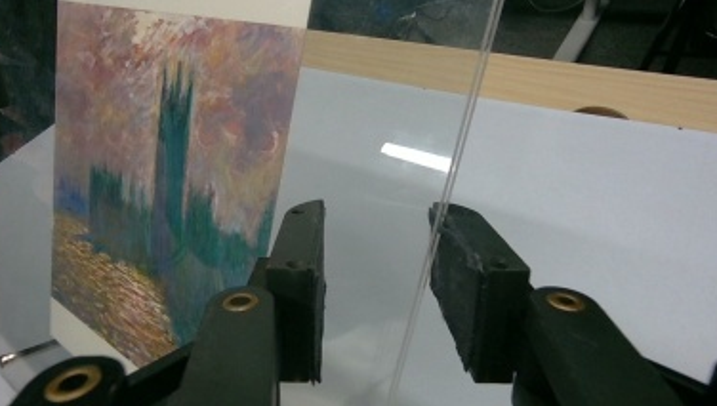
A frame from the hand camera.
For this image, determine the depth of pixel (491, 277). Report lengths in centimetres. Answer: 7.5 cm
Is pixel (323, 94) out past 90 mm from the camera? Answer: yes
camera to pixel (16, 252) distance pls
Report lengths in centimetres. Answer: 21.5 cm
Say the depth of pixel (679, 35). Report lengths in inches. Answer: 31.8 in
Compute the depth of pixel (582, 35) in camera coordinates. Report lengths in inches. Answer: 54.9 in
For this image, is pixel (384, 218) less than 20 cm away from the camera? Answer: yes
